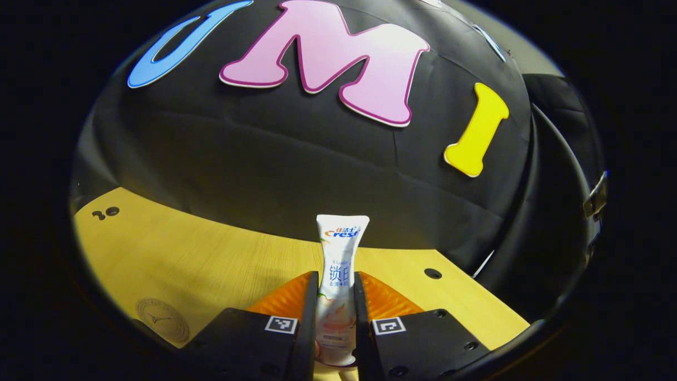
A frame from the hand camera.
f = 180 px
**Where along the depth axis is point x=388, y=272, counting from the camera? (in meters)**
Depth: 0.374 m.

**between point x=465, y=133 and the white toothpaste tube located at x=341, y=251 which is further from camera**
I'd go with point x=465, y=133.

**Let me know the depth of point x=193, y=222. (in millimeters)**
325 mm from the camera.

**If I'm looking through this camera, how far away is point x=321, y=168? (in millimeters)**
342 mm, roughly.

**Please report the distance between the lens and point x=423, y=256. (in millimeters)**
486 mm.

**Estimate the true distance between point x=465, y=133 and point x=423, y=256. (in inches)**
It's about 16.8 in.

